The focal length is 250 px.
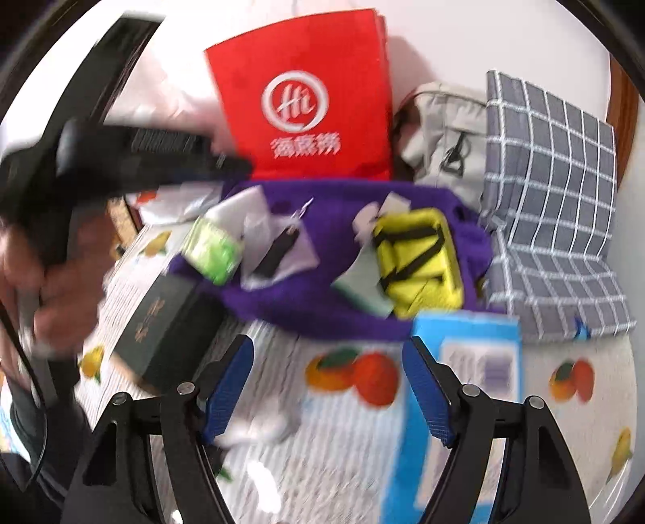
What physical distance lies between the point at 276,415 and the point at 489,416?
0.18m

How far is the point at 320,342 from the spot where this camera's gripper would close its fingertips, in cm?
10.3

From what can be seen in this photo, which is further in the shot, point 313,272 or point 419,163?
point 419,163

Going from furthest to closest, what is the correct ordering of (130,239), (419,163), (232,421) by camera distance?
(130,239)
(419,163)
(232,421)

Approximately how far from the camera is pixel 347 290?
24.3cm

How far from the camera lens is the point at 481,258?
0.22m

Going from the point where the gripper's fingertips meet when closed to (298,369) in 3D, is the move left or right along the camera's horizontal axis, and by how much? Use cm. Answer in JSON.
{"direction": "left", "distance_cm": 2.8}

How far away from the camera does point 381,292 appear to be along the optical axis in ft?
0.72

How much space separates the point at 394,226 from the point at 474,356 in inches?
5.56

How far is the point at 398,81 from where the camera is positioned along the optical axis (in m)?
0.29

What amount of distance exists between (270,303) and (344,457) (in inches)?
5.94

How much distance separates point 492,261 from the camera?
22.1 cm

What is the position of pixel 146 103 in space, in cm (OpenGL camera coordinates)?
(-24.7, 23.2, -20.8)

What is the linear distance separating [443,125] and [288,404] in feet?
1.19

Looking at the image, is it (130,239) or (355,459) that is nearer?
(355,459)

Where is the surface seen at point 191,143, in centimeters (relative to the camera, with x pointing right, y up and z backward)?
(-6.7, 6.4, -9.6)

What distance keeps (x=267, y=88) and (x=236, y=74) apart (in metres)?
0.05

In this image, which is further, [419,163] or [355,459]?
[419,163]

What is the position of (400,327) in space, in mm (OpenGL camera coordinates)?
(61, -44, -198)

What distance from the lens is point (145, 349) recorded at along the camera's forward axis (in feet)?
0.57

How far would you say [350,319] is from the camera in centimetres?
20.3

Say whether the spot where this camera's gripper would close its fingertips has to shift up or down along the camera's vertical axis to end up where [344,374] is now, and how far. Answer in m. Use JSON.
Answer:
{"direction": "down", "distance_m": 0.052}

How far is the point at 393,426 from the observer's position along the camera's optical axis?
17.2cm

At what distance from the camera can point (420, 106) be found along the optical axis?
0.25 meters

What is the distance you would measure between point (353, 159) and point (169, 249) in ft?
1.06

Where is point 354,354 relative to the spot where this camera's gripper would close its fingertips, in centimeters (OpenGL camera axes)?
(2.4, -3.7, -8.7)

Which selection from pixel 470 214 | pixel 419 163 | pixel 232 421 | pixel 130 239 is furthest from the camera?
pixel 130 239
